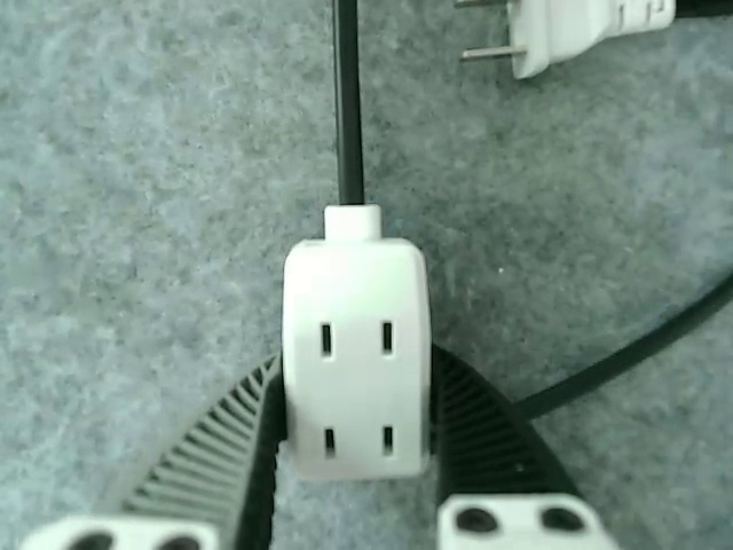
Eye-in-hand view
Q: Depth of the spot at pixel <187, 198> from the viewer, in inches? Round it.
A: Roughly 5 inches from the viewpoint.
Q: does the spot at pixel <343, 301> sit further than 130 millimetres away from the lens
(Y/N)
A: N
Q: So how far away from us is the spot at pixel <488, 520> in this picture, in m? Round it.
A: Depth: 0.07 metres.
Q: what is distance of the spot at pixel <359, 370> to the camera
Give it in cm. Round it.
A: I'd estimate 9 centimetres.
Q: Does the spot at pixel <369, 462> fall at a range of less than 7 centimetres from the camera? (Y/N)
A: N
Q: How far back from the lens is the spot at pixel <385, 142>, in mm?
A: The camera is 131 millimetres from the spot at pixel <385, 142>.
